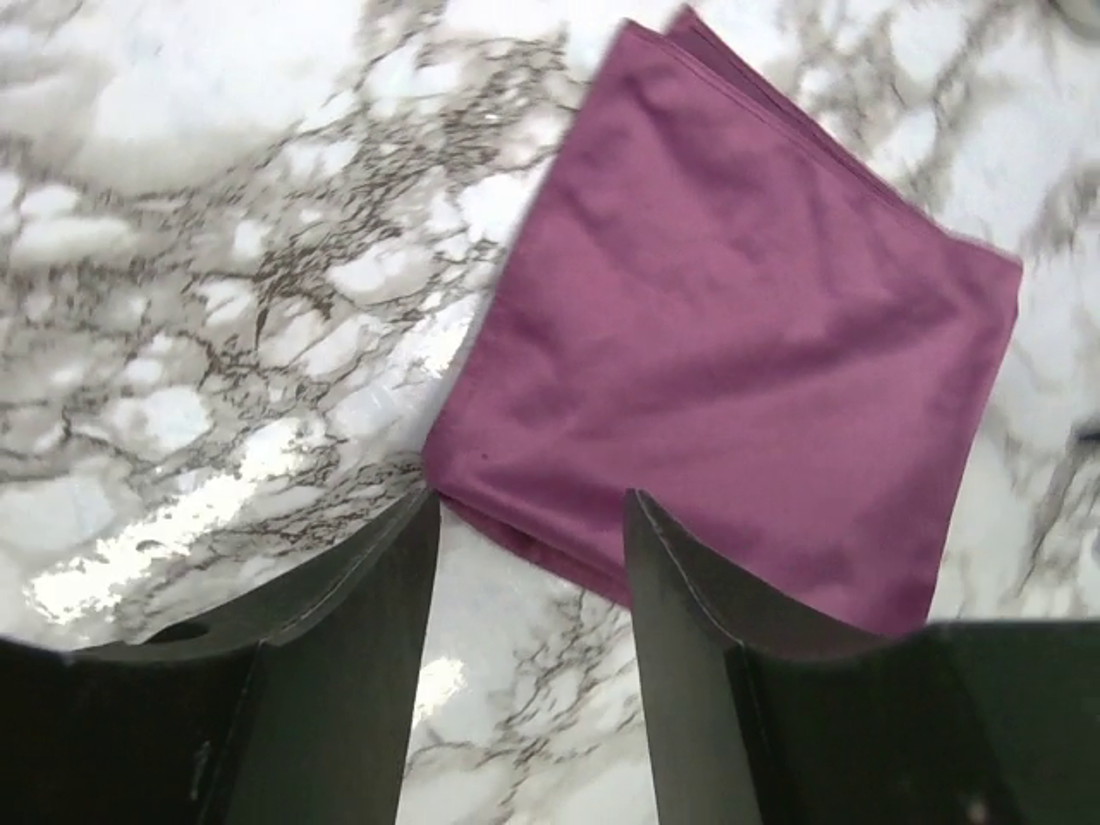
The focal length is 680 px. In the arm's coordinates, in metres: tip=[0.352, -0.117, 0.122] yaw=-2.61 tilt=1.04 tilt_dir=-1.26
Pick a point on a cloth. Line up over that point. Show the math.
Cloth: at (731, 330)
Going straight down, the gripper lands at: (432, 506)
Offset right in the picture ≈ 0.134 m
Offset up in the picture ≈ 0.079 m
Picture right, in the arm's axes = (cos(yaw), sin(yaw)) = (cos(-2.61), sin(-2.61)) = (-0.862, -0.507)
Picture up, in the arm's axes = (-sin(yaw), cos(yaw)) = (0.507, -0.862)
Move = offset right × picture right + offset up × picture up = 0.134 × (-0.862, -0.507) + 0.079 × (0.507, -0.862) = (-0.075, -0.136) m
New position = tip + move = (0.352, -0.117) + (-0.075, -0.136) = (0.277, -0.253) m
Distance to move = √((-0.075)² + (-0.136)²) = 0.155 m
Lined up before the move (within 0.02 m)? 0.155 ≥ 0.02, so no
